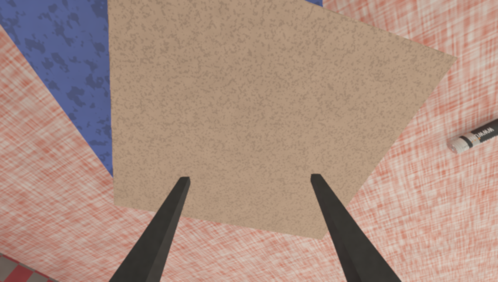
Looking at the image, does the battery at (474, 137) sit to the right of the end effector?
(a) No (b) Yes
(b) Yes

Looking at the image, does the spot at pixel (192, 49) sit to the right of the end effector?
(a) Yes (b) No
(b) No

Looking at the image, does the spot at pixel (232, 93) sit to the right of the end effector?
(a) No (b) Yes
(a) No

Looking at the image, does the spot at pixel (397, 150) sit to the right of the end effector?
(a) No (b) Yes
(b) Yes

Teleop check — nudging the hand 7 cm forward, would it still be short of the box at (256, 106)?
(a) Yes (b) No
(b) No

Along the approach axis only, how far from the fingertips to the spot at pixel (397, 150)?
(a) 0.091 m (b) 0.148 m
(b) 0.148 m

